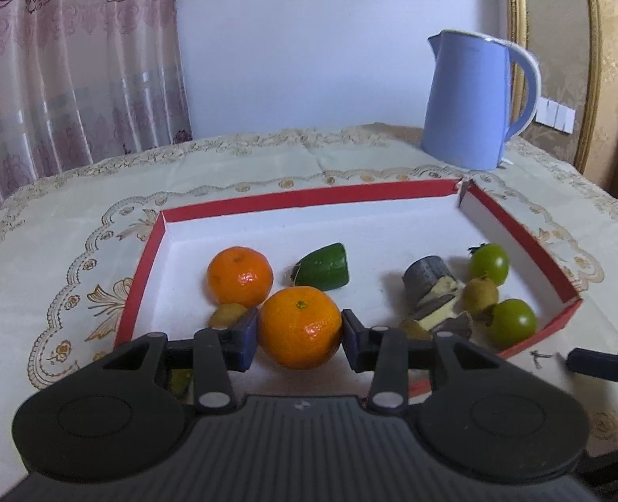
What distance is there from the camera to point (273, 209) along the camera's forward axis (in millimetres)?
261

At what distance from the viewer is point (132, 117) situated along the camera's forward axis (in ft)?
2.854

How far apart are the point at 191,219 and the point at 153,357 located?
192 millimetres

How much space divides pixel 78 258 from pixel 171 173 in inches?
7.74

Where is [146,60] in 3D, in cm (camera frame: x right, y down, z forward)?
(-61.6, -72.4, 82.7)

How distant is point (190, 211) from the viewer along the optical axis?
0.245 m

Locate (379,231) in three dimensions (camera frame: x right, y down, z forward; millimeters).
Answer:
(64, -18, 265)

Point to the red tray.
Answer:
[521,234]

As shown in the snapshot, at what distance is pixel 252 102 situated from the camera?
1031 millimetres

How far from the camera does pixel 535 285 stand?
0.647 feet

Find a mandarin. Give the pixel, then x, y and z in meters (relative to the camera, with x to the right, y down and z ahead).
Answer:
(299, 327), at (-0.004, 0.033, 0.123)

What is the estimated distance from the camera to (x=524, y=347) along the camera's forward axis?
14.1 centimetres

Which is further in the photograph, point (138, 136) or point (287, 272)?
point (138, 136)

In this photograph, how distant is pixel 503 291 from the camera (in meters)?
0.204

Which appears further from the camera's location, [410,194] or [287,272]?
[410,194]

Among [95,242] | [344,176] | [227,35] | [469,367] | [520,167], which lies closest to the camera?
[469,367]

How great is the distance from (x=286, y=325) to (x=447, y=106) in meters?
0.438

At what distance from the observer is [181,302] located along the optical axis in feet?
0.649

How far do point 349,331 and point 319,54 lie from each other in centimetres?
104.4
